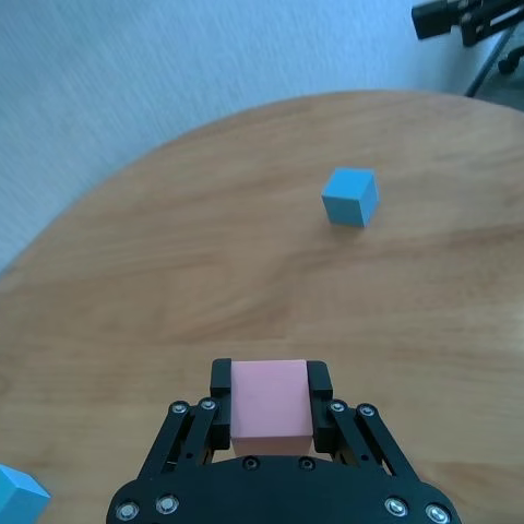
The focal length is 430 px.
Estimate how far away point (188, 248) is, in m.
0.385
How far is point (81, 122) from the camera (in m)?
0.502
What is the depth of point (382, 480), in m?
0.102
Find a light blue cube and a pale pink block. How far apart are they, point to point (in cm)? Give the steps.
Light blue cube: at (350, 193), depth ≈ 30.8 cm
Pale pink block: at (271, 404), depth ≈ 15.5 cm
Gap in the image plane ≈ 12.3 cm
Depth gap = 30.8 − 15.5 = 15.3 cm
Distance = √(gap in the image plane² + depth gap²) = √(12.3² + 15.3²) = 19.6 cm
